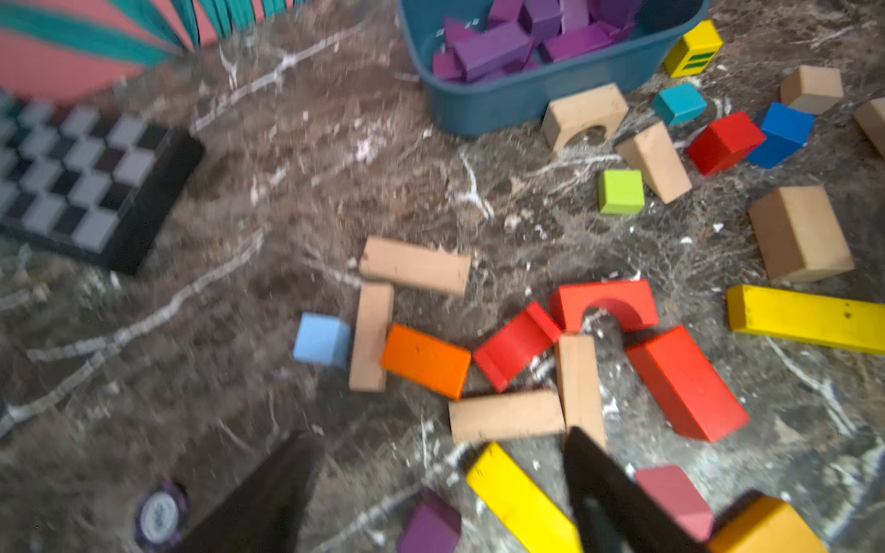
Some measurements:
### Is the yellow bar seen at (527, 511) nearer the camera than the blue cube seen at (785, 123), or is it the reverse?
yellow bar

